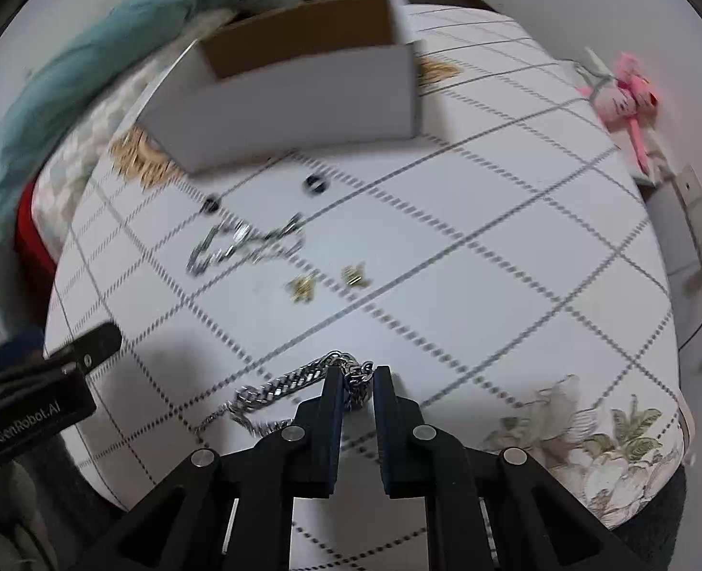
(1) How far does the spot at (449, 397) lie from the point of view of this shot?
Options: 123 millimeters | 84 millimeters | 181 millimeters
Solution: 123 millimeters
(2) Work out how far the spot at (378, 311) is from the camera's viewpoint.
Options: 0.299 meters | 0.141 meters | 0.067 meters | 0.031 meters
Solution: 0.141 meters
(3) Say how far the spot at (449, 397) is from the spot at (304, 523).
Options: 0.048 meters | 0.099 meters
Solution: 0.099 meters
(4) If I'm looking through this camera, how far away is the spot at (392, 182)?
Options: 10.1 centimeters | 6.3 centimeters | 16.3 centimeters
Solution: 16.3 centimeters
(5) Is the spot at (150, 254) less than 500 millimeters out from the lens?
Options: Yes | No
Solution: Yes
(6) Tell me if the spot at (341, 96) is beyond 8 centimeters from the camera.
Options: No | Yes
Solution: Yes
